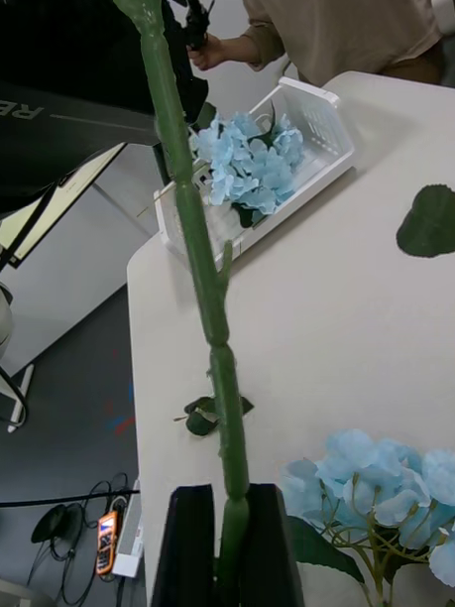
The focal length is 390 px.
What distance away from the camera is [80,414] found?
2197mm

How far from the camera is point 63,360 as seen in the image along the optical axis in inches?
108.31

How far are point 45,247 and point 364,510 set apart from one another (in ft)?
8.47

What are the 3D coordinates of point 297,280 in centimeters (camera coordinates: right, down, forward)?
(10.6, -3.5, 59.4)

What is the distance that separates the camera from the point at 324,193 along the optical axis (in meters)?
0.68

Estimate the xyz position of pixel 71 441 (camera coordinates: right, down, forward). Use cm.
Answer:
(-84.7, 75.4, 209.5)

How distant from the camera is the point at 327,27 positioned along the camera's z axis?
3.382 feet

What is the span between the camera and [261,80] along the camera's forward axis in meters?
2.25

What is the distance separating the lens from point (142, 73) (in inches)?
4.72

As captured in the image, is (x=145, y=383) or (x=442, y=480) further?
(x=145, y=383)

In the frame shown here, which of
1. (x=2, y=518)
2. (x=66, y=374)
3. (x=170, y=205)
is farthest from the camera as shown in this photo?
(x=66, y=374)

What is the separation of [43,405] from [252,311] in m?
2.40

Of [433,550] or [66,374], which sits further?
[66,374]

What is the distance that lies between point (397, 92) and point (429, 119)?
0.470 ft

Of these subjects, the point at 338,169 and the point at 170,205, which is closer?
the point at 338,169

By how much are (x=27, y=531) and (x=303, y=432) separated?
6.778 ft

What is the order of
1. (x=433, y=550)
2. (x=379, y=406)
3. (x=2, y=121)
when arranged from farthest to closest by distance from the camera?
(x=379, y=406), (x=433, y=550), (x=2, y=121)

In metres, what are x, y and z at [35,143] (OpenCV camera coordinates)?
(-0.061, -0.051, 0.120)

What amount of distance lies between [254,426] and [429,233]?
320 millimetres

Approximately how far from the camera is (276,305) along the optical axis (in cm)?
59.1

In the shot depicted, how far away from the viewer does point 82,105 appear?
107 millimetres

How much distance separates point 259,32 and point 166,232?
2.836 feet

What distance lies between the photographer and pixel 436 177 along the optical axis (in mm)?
543
